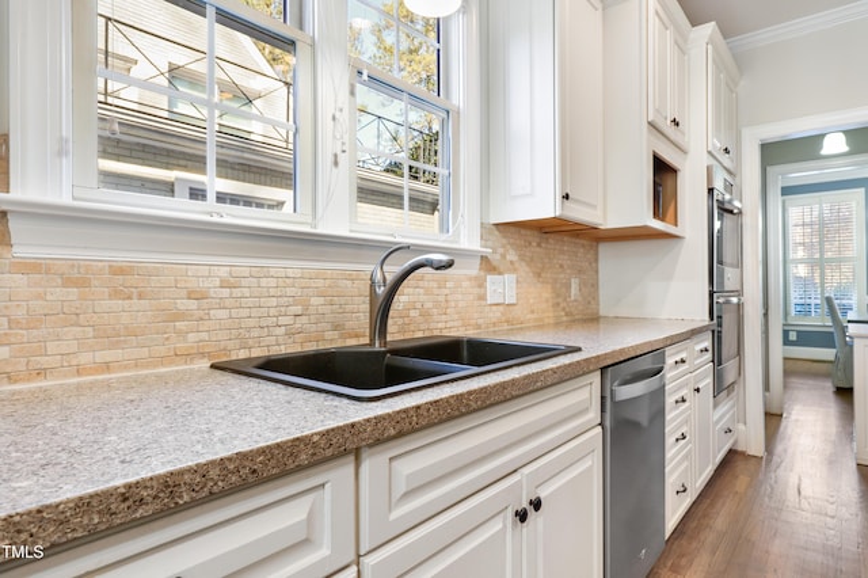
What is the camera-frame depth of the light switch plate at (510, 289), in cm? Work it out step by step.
Edge pixels: (510, 273), (510, 304)
Physical span across the line of sight ~ 13.9 cm
Span in the image = 304 - 273 = 31 px
Focal length ~ 480 px
Distance from the camera = focal length * physical span / span in the image = 480 * 13.9 / 31 = 215.2 cm
